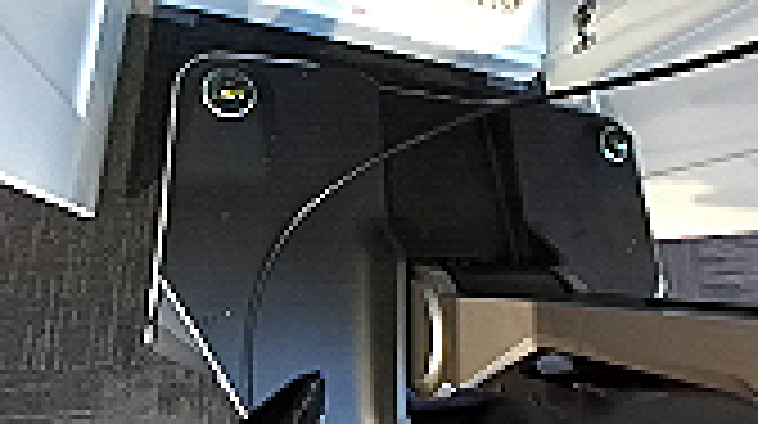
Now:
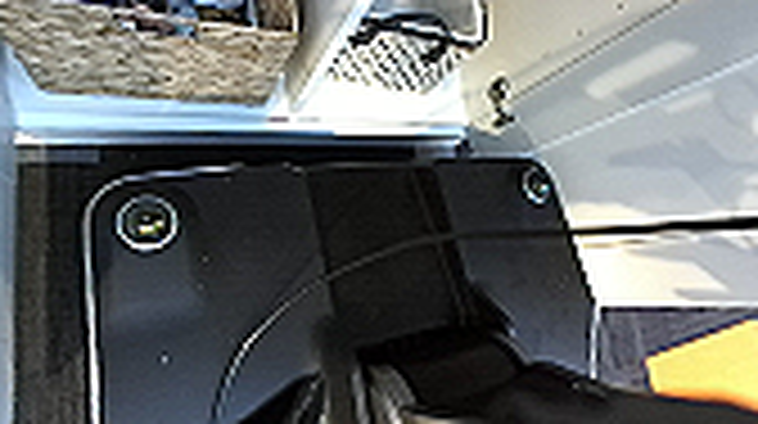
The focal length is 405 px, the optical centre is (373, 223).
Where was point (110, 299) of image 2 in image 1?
[187, 150]
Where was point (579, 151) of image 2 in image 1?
[669, 116]
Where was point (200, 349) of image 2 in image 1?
[257, 214]
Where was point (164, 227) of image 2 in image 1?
[243, 100]
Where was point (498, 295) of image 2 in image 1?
[556, 241]
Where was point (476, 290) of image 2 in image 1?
[531, 228]
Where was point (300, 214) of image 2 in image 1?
[367, 118]
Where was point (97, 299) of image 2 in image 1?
[175, 149]
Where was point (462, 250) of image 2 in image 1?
[523, 189]
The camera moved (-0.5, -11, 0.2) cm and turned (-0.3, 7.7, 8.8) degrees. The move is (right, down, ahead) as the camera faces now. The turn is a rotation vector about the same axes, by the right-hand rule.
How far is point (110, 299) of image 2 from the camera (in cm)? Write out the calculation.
Same point in image 1: (187, 150)
Lens distortion: small
Without the rotation = (187, 150) rotated by (0.3, -7.7, -8.8) degrees = (106, 178)
Disparity in y = 178 - 299 = -121 px
Pixels from centre = 178 - 223 = -45 px
Depth = (focal length × move down - pixels from centre × move ahead) / disparity = (405 × (-11) - (-45) × 0.2) / (-121) = (-4455 - (-9)) / (-121) = -4446 / (-121) = 36.7 cm
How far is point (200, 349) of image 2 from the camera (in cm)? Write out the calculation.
Same point in image 1: (257, 214)
Lens distortion: small
Without the rotation = (257, 214) rotated by (0.3, -7.7, -8.8) degrees = (195, 234)
Disparity in y = 234 - 349 = -115 px
Pixels from centre = 234 - 223 = 11 px
Depth = (focal length × move down - pixels from centre × move ahead) / disparity = (405 × (-11) - 11 × 0.2) / (-115) = (-4455 - 2.2) / (-115) = -4457.2 / (-115) = 38.8 cm
